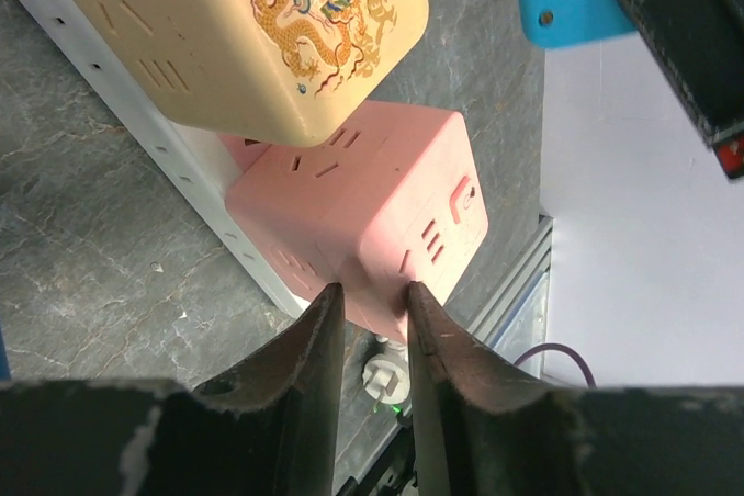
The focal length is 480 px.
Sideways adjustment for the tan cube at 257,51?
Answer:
2.0 cm to the left
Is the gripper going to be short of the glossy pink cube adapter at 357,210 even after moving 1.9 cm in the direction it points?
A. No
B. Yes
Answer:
A
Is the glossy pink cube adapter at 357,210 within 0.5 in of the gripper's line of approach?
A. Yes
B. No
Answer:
B
